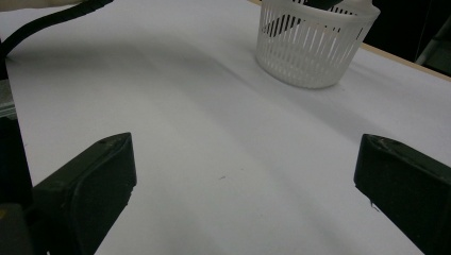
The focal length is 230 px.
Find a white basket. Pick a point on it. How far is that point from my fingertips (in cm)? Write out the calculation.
Where the fingertips would meet: pixel (243, 140), depth ≈ 11.2 cm
White basket: pixel (311, 37), depth ≈ 25.6 cm
Ahead = object depth - fingertip depth = 25.6 - 11.2 = 14.4 cm
Right of the fingertips ≈ 8.7 cm
Down from the fingertips ≈ -10.6 cm
Total distance = sqrt(ahead^2 + right^2 + down^2) = sqrt(14.4^2 + 8.7^2 + (-10.6)^2) = 19.9 cm
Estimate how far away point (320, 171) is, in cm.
20.1
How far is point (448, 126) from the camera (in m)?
0.263
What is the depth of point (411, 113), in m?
0.279
